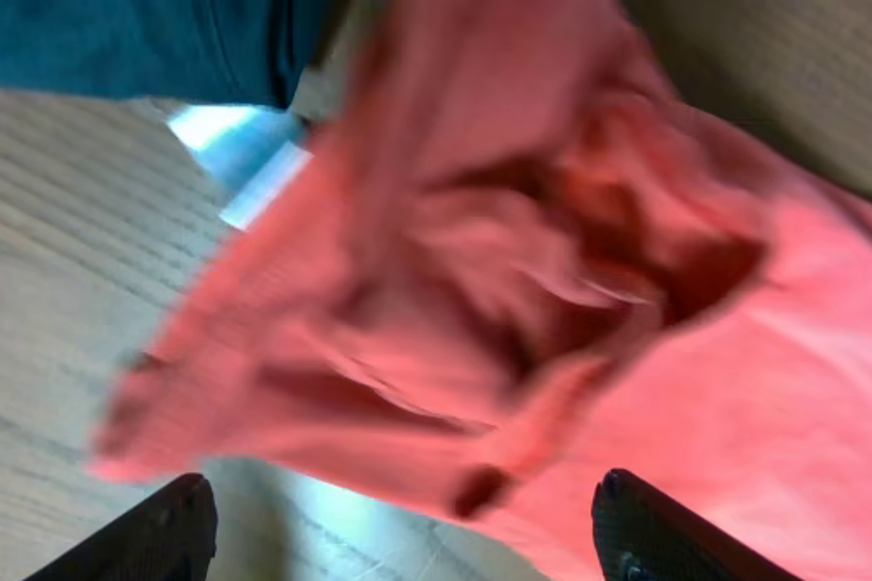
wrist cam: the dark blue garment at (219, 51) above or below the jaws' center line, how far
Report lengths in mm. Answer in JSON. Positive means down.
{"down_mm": -69}

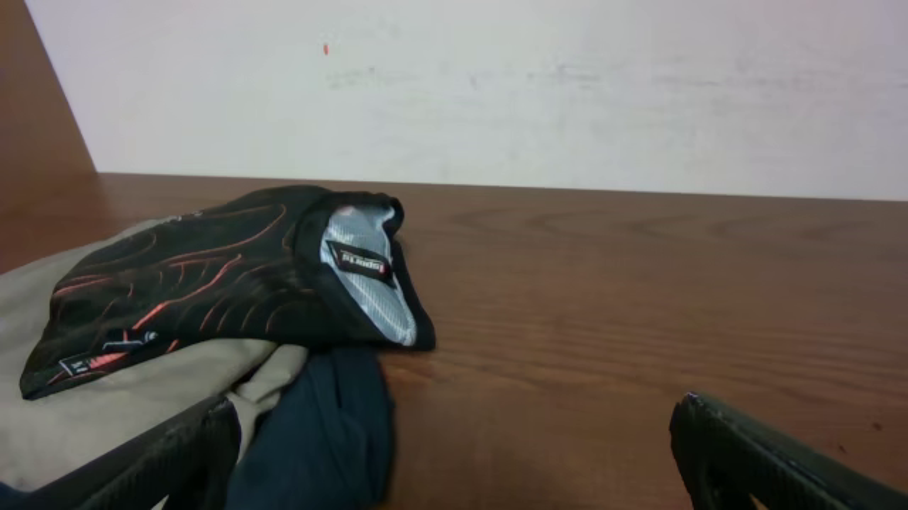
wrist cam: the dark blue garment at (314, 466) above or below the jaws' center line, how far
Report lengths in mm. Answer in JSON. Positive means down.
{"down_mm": 120}

